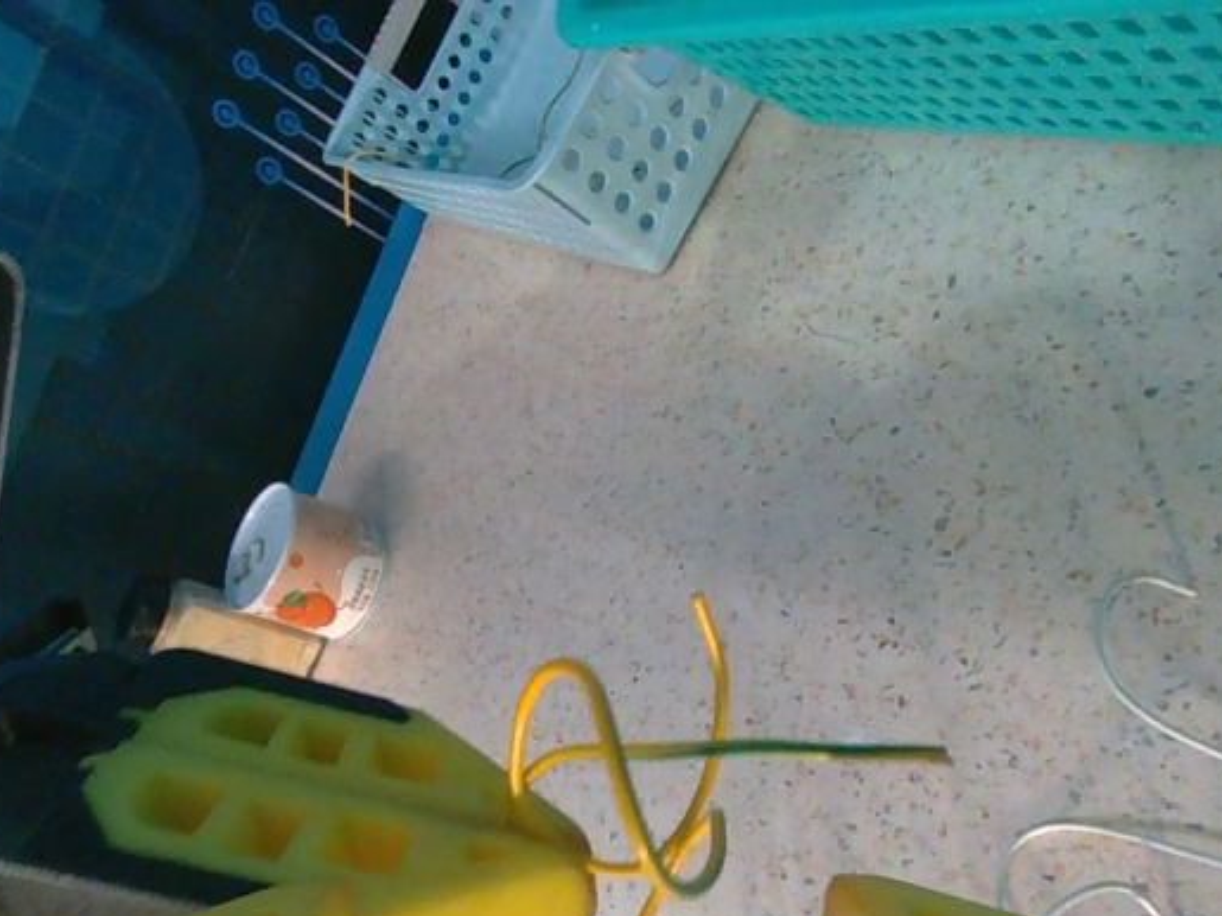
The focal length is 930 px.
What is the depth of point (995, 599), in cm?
25.5
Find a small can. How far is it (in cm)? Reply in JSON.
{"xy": [304, 568], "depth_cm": 48.9}
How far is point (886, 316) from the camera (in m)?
0.313
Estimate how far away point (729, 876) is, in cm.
29.0
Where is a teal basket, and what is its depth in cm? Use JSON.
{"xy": [1213, 72], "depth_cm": 19.9}
